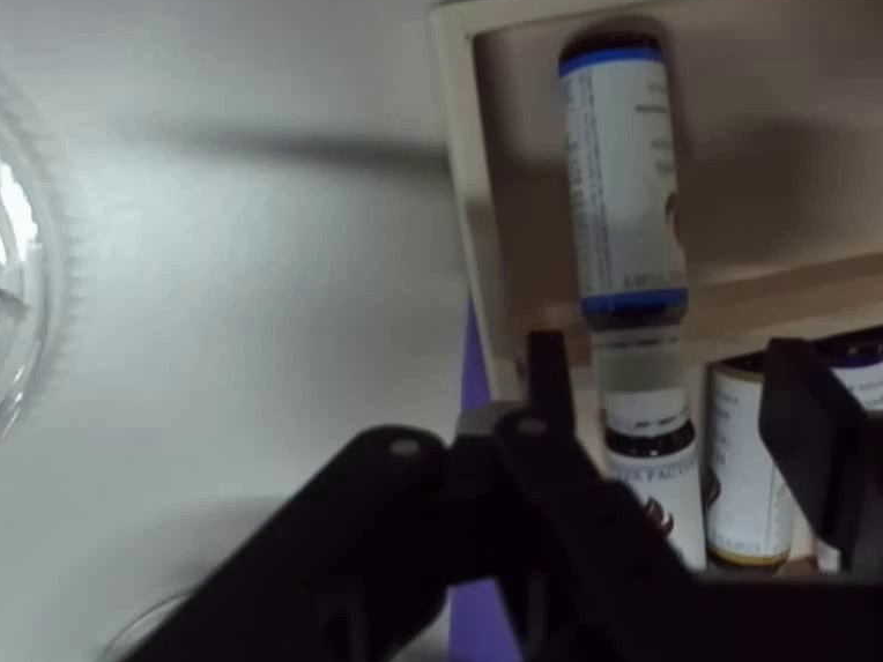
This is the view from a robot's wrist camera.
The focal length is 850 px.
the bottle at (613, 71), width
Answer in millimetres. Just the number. 25
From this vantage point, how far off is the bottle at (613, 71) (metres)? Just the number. 0.196
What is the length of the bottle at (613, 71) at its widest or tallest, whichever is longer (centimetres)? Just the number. 6.9
